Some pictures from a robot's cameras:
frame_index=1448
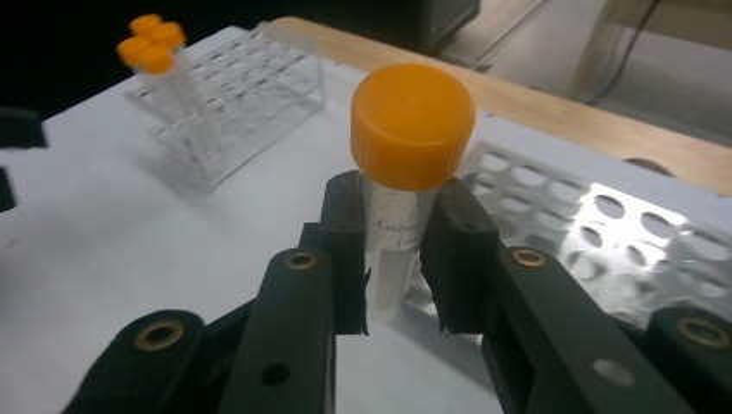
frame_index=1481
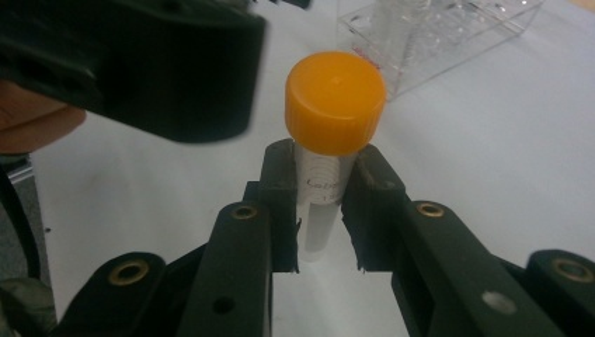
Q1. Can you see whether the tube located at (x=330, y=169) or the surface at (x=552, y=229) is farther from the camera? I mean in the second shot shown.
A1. the surface at (x=552, y=229)

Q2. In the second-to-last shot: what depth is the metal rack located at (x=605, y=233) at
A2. 7.7 inches

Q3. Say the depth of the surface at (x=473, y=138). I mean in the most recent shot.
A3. 8.7 inches

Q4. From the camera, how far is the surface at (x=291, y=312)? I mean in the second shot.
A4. 6.5 inches

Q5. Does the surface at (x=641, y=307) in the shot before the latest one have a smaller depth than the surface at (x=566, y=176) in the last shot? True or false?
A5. true

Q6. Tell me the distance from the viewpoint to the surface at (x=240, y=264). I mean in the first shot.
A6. 11.1 inches

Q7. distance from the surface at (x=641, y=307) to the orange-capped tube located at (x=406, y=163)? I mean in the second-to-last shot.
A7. 6.8 inches

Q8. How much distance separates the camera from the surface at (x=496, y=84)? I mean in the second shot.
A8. 9.7 inches

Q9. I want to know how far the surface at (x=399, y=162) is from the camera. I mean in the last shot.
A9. 8.4 inches

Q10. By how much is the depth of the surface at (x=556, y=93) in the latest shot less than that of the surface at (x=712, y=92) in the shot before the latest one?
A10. 50.1 inches

